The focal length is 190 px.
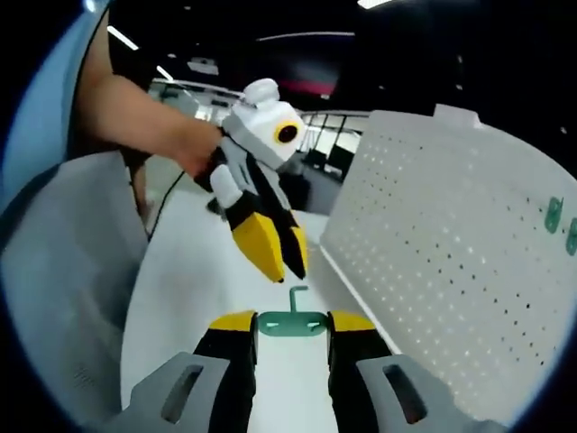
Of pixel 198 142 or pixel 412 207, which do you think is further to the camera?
pixel 412 207

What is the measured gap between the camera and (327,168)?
8.827 feet

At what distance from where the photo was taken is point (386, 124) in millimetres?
325

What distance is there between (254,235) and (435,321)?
277 millimetres

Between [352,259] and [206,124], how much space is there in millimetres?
352

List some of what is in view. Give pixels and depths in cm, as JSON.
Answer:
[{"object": "white perforated mounting plate", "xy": [451, 253], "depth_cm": 19.5}, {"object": "white table", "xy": [190, 271], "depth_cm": 26.7}, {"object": "green hook assembly", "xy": [290, 322], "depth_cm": 10.6}]

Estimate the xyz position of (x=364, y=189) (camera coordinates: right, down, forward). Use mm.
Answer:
(151, -68, 373)

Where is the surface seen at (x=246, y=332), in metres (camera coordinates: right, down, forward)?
(-0.022, 0.054, 0.081)

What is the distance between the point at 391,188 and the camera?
0.310 m

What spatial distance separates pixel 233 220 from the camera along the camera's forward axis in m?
0.129

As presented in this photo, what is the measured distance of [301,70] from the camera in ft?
1.861

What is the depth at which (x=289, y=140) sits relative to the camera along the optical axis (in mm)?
187

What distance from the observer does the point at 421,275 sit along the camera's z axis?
0.768 feet

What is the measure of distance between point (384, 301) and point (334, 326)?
256mm

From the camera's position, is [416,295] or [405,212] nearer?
[416,295]

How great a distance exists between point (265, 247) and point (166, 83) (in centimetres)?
623.1

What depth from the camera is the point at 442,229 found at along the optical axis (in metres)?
0.214

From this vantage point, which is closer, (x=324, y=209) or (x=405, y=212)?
(x=405, y=212)
